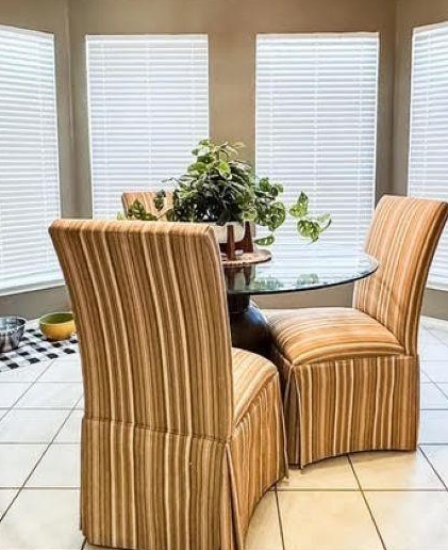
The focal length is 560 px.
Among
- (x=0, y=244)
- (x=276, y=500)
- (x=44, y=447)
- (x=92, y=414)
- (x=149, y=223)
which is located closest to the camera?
(x=149, y=223)

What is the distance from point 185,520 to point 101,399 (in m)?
0.43

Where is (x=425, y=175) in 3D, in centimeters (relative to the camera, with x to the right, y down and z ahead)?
(144, -71, 402)

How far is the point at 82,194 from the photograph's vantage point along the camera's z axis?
4.25 metres

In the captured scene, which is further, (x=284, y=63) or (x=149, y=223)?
(x=284, y=63)

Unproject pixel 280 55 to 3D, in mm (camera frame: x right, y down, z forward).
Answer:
(408, -1584, 4048)

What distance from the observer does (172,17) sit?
3984mm

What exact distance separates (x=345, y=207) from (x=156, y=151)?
4.83 ft

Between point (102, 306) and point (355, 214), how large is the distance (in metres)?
3.05

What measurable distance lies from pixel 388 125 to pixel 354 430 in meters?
2.62

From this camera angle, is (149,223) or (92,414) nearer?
(149,223)

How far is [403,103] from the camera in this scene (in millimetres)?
4058

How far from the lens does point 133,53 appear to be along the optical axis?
4056 mm

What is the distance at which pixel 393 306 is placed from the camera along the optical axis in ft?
7.87

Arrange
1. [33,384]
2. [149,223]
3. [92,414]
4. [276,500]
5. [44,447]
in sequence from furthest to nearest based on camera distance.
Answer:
[33,384] > [44,447] > [276,500] > [92,414] > [149,223]

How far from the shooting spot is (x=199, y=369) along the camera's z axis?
156 centimetres

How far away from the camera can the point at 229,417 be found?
1.59m

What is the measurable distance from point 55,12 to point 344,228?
261 centimetres

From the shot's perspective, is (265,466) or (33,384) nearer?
(265,466)

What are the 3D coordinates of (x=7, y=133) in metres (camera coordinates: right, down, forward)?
(-1.49, -0.97, 3.87)

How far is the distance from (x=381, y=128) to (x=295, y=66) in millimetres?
781

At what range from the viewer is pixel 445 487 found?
2.13 metres

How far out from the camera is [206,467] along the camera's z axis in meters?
1.61
